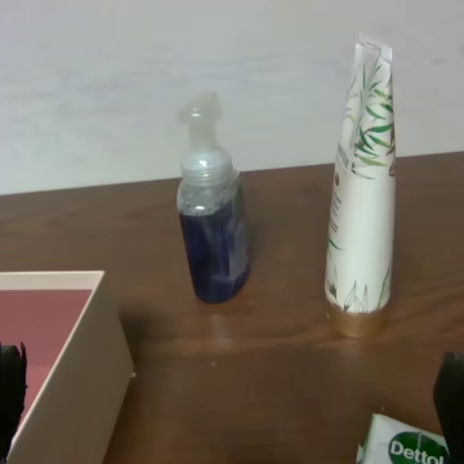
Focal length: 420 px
Input: Viewing this image upside down (turned, not mirrored), which side of the bottle at [210, 199] is the soap packet at [400, 444] on, right or left?
A: right
B: left
Output: B
Input: Is the soap packet at [400, 444]'s center x pixel coordinate greater than the bottle at [210, 199]'s?
A: no
B: yes
Output: B
Input: If the picture were flipped upside down, would the soap packet at [400, 444] be below the bottle at [210, 199]?
A: no
B: yes
Output: A
Input: In 'the soap packet at [400, 444] is ___ the camera than the bottle at [210, 199]', which phrase, farther from or closer to, would make the sentence right?
A: closer to
B: farther from
Output: A
